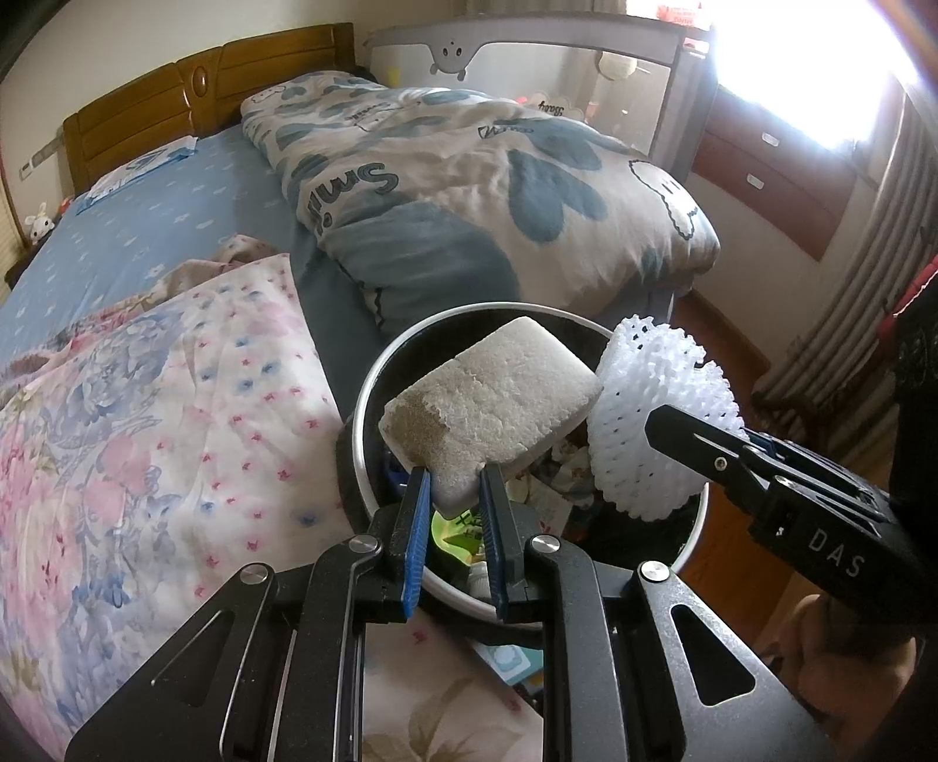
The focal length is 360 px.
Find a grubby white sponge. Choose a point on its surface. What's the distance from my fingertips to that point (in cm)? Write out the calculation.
Where the fingertips would meet: pixel (451, 479), depth ≈ 13.1 cm
Grubby white sponge: pixel (516, 393), depth ≈ 13.3 cm
Ahead = object depth - fingertip depth = 13.3 - 13.1 = 0.2 cm
Right of the fingertips ≈ 2.4 cm
Down from the fingertips ≈ -3.2 cm
Straight-line distance = sqrt(ahead^2 + right^2 + down^2) = sqrt(0.2^2 + 2.4^2 + (-3.2)^2) = 4.0 cm
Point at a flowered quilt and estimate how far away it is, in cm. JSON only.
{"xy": [167, 456], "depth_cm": 17.6}
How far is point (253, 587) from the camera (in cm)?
6.1
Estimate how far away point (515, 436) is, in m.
0.125
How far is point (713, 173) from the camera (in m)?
0.944
